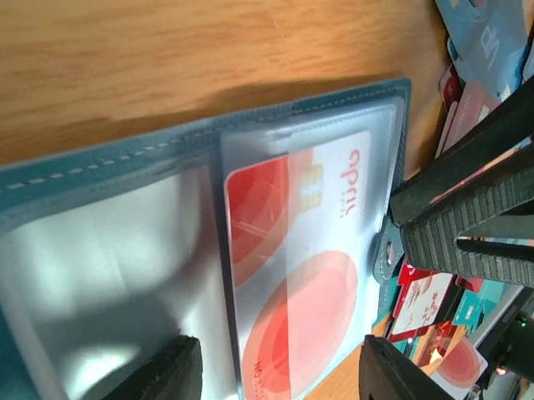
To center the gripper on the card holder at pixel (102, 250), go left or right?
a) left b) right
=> a)
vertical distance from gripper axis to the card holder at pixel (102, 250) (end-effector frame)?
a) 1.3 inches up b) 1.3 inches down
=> a)
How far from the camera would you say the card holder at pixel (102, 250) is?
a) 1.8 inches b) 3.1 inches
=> b)
